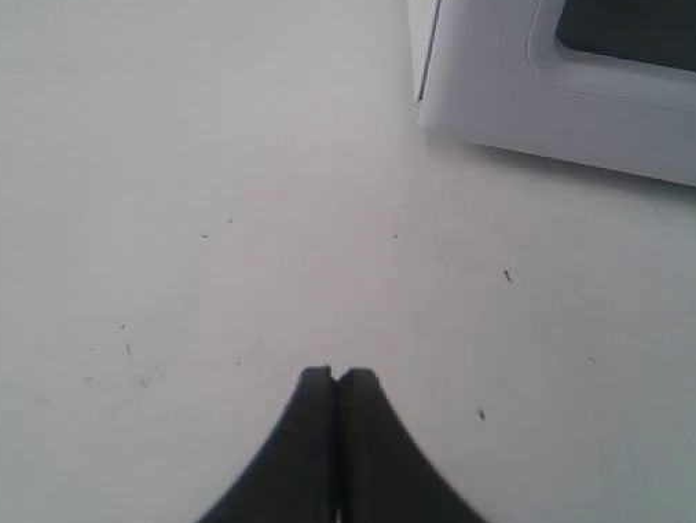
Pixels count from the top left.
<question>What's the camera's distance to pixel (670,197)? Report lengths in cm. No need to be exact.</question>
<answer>38 cm.</answer>
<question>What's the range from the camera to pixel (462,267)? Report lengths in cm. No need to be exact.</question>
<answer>33 cm.</answer>
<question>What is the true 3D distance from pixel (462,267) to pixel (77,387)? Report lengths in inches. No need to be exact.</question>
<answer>7 in.</answer>
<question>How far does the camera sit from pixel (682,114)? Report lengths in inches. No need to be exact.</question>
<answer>14 in.</answer>
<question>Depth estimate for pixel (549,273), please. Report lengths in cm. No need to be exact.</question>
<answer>33 cm.</answer>
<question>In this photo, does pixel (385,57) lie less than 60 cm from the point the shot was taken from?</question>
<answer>Yes.</answer>
